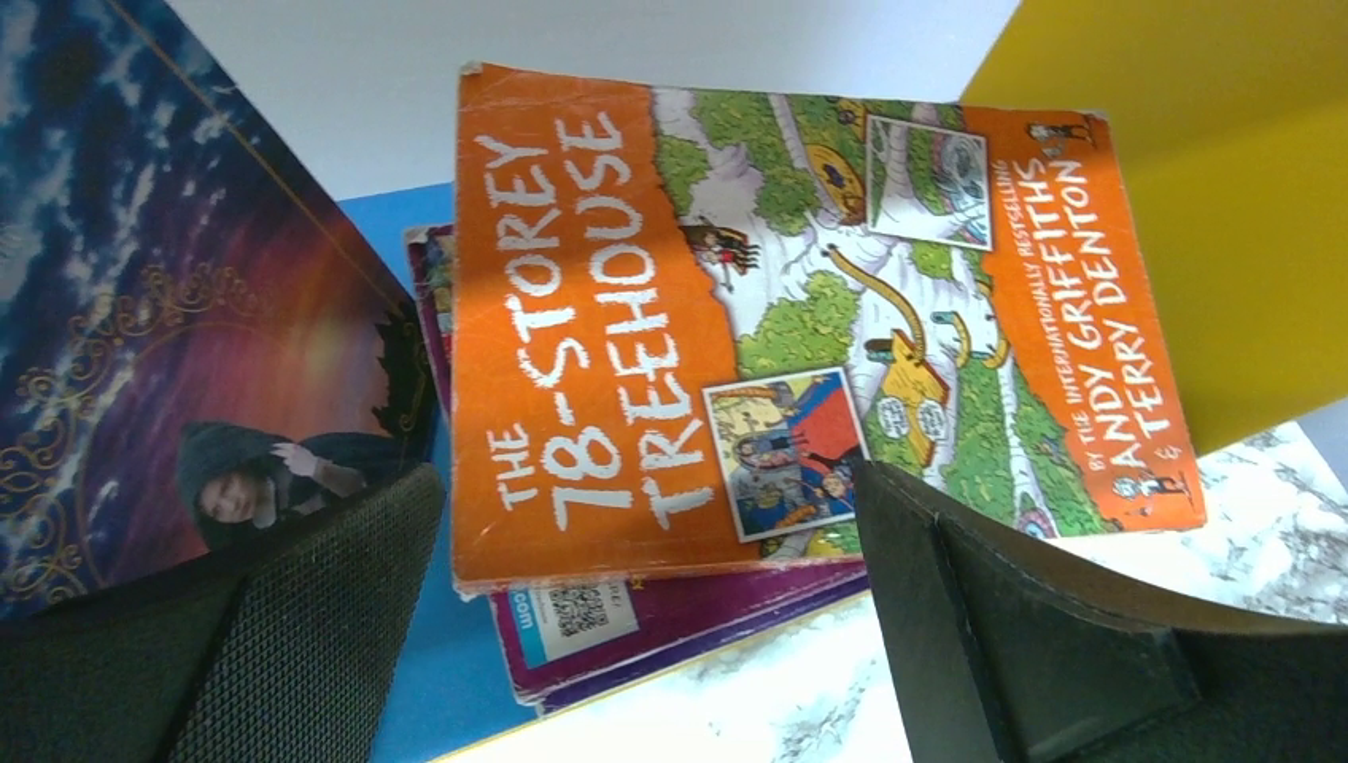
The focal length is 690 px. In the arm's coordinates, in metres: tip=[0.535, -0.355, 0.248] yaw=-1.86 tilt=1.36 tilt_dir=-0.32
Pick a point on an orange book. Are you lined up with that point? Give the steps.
Orange book: pixel (794, 285)
Spot straight below the gripper: (641, 490)
Gap right in the image: about 0.038 m
Gap up in the image: about 0.055 m
Image right, in the arm's axes = (cos(yaw), sin(yaw)) = (cos(-1.86), sin(-1.86)) = (-0.285, -0.958)
Image up, in the arm's axes = (-sin(yaw), cos(yaw)) = (0.958, -0.285)
Move = gap right * image right + gap up * image up = 0.038 * (-0.285, -0.958) + 0.055 * (0.958, -0.285) = (0.042, -0.052) m
Target = tip + move = (0.535, -0.355) + (0.042, -0.052) = (0.577, -0.407) m
Length of the move = sqrt(0.042^2 + (-0.052)^2) = 0.067 m
Lined up (within 0.02 m)? 0.067 >= 0.02, so no
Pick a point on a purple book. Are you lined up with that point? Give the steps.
Purple book: pixel (577, 631)
Spot straight below the gripper: (641, 490)
Gap right in the image: about -0.012 m
Gap up in the image: about -0.027 m
Image right, in the arm's axes = (cos(yaw), sin(yaw)) = (cos(-1.86), sin(-1.86)) = (-0.285, -0.958)
Image up, in the arm's axes = (-sin(yaw), cos(yaw)) = (0.958, -0.285)
Move = gap right * image right + gap up * image up = -0.012 * (-0.285, -0.958) + (-0.027) * (0.958, -0.285) = (-0.022, 0.019) m
Target = tip + move = (0.535, -0.355) + (-0.022, 0.019) = (0.513, -0.336) m
Length of the move = sqrt((-0.022)^2 + 0.019^2) = 0.029 m
Lined up (within 0.02 m)? 0.029 >= 0.02, so no
